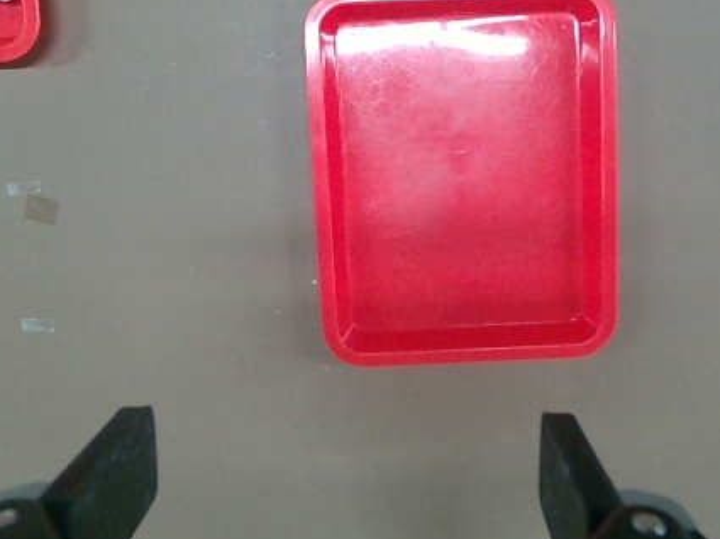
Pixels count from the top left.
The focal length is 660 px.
Looking down from my wrist, is the red tray located at 463,195 off to my left? Answer: No
tcp to the red tray located at 463,195 along the approach axis, how far
A rough figure will do. Answer: 44 cm
